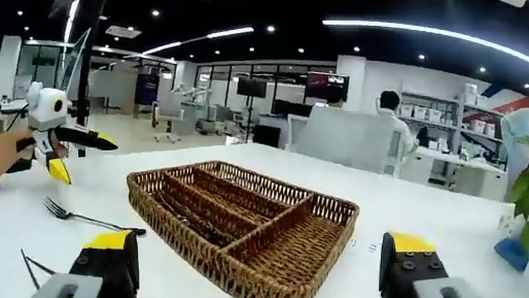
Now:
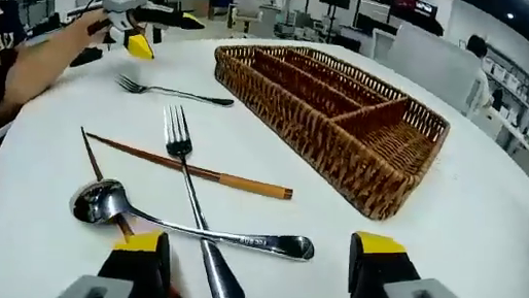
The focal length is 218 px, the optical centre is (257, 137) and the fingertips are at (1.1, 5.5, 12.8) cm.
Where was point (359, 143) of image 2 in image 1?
[248, 269]
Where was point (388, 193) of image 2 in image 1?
out of view
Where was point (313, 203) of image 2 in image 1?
out of view
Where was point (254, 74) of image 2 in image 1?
[158, 208]
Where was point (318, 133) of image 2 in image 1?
[215, 261]
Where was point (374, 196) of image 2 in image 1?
out of view
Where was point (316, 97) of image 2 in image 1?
[219, 218]
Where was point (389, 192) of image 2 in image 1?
out of view
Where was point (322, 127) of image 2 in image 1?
[216, 257]
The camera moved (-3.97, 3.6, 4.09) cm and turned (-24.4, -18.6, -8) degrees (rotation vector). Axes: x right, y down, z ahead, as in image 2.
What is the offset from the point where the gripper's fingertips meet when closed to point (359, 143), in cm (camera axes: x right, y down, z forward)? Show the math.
Match in image 1: (248, 269)
Lens distortion: too large to triangulate
Estimated depth: about 16.0 cm
Right of the camera: about 8.1 cm
Down from the camera: about 0.5 cm
Offset = (right, down, depth) - fingertips = (8.1, 0.5, 16.0) - (1.1, 5.5, 12.8) = (7.0, -5.0, 3.2) cm
Between the fingers? no
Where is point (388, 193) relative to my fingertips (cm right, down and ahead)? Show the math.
Match in image 1: out of view, so can't triangulate
Estimated depth: about 14.4 cm
Right of the camera: about 10.2 cm
Down from the camera: about 4.4 cm
Offset = (right, down, depth) - fingertips = (10.2, 4.4, 14.4) - (1.1, 5.5, 12.8) = (9.1, -1.1, 1.6) cm
Between the fingers? no
